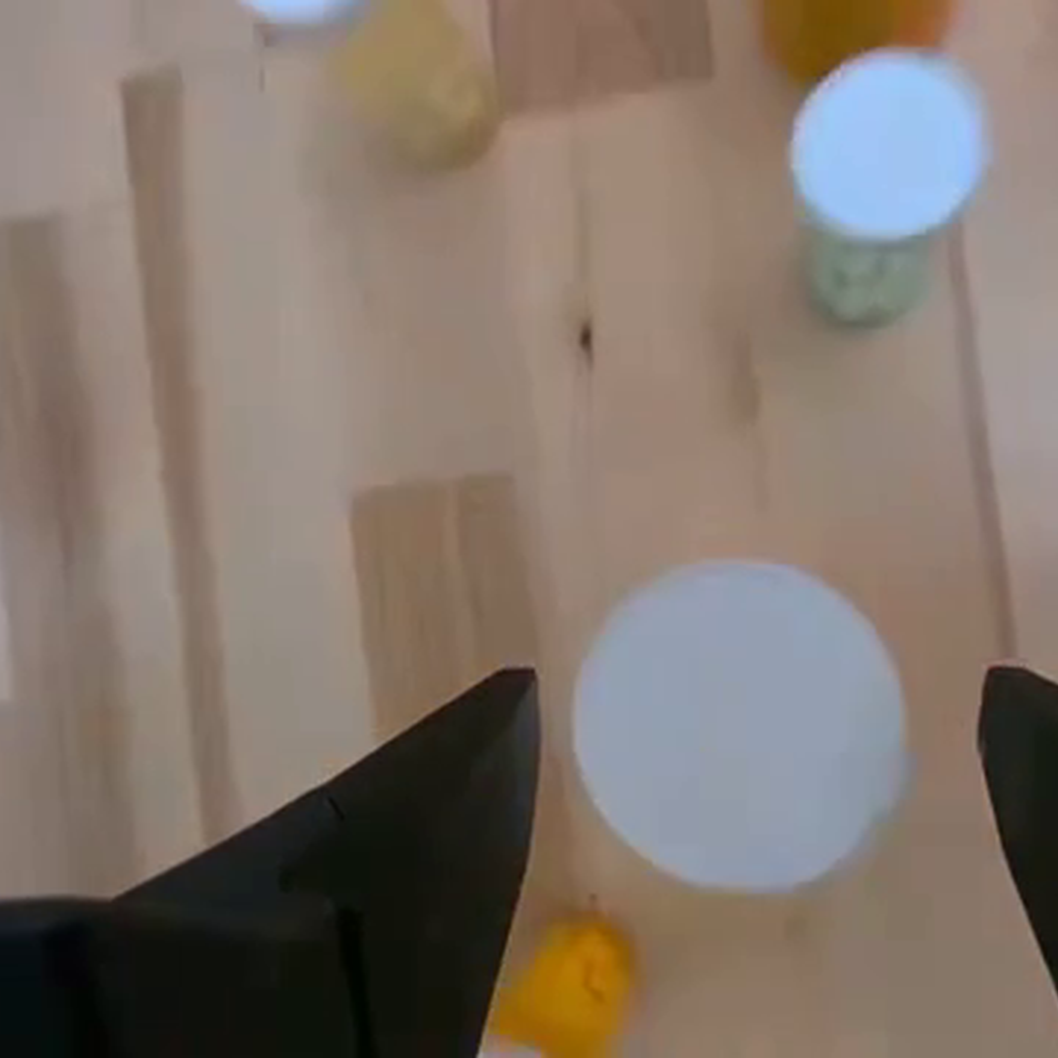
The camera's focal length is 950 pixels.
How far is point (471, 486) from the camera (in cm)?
20.4
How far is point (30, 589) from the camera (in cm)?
21.8
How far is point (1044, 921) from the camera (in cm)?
9.6
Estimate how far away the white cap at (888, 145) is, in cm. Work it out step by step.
True size ≈ 2.6 cm
Endpoints: (792, 145), (988, 145)
Size in the image = 988 - 792 = 196 px
Depth = focal length * true size / size in the image = 950 * 2.6 / 196 = 12.6 cm
